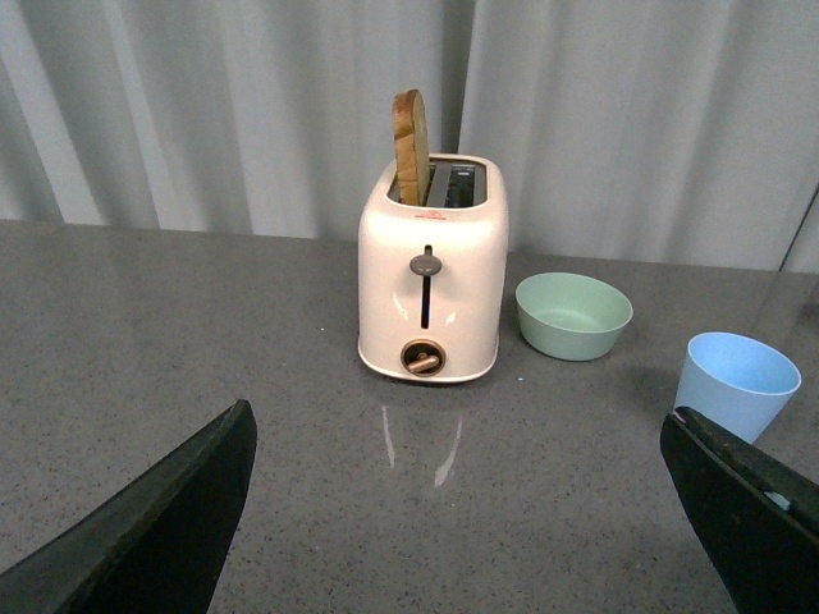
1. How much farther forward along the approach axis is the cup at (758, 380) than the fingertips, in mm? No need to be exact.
Roughly 253 millimetres
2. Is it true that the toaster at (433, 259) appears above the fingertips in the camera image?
Yes
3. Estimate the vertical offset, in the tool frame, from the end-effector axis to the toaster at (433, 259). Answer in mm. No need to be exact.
87 millimetres down
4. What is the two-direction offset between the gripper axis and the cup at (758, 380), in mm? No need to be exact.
277 millimetres to the right, then 184 millimetres down
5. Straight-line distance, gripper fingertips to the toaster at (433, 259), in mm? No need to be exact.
Roughly 290 millimetres
